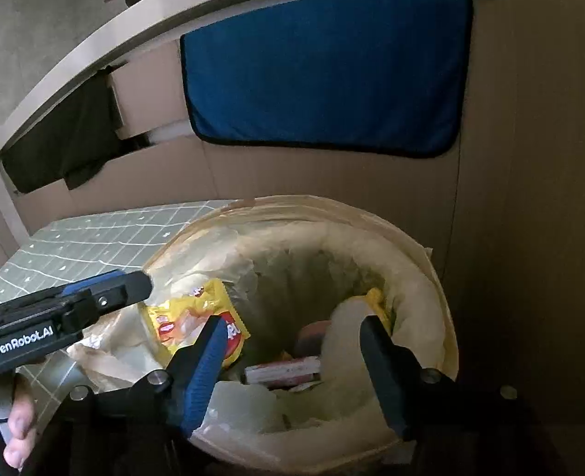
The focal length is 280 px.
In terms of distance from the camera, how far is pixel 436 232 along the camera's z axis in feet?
1.255

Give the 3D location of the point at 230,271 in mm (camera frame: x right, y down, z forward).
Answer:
(-60, 32, 271)

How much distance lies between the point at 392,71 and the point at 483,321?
36.8 centimetres

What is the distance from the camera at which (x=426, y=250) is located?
210 millimetres

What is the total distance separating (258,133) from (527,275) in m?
0.373

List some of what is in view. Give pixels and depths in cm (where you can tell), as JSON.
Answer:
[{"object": "yellow wrapper", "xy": [189, 317], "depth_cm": 19.6}, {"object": "table", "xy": [78, 247], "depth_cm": 40.7}, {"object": "red box", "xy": [286, 370], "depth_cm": 20.0}, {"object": "pale cup", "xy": [348, 326]}]

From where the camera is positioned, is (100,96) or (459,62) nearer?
(459,62)

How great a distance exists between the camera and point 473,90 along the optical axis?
0.255m

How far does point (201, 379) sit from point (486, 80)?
38.0cm

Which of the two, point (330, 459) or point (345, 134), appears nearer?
point (330, 459)

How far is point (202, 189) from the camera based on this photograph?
0.444 meters

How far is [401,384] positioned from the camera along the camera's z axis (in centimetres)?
7.0

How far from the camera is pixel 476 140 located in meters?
0.289

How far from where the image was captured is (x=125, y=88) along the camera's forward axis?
1.187ft

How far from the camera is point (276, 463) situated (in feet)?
0.311

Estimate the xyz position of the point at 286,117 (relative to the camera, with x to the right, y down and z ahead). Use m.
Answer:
(-0.007, -0.154, 0.341)

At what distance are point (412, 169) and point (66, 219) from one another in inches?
30.07

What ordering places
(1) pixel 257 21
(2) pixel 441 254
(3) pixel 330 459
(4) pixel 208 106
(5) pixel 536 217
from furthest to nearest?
(2) pixel 441 254 > (4) pixel 208 106 > (1) pixel 257 21 > (5) pixel 536 217 > (3) pixel 330 459
